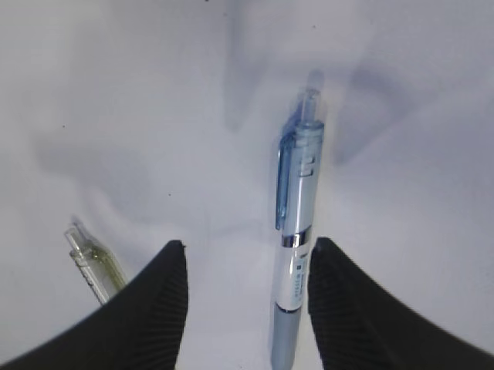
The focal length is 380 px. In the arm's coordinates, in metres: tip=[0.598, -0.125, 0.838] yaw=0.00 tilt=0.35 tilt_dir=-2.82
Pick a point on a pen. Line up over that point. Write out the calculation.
Pen: at (301, 144)
Spot straight below the gripper: (272, 189)
Offset right in the picture ≈ 0.010 m
Offset up in the picture ≈ 0.022 m
Picture right, in the arm's axes = (cos(yaw), sin(yaw)) = (cos(0.00), sin(0.00)) = (1.000, 0.000)
Picture up, in the arm's axes = (-sin(yaw), cos(yaw)) = (0.000, 1.000)
Move = offset right × picture right + offset up × picture up = 0.010 × (1.000, 0.000) + 0.022 × (0.000, 1.000) = (0.010, 0.022) m
New position = tip + move = (0.598, -0.125) + (0.010, 0.022) = (0.608, -0.103) m
Distance to move = √(0.010² + 0.022²) = 0.024 m
Lined up already (within 0.02 m)? 0.024 ≥ 0.02, so no
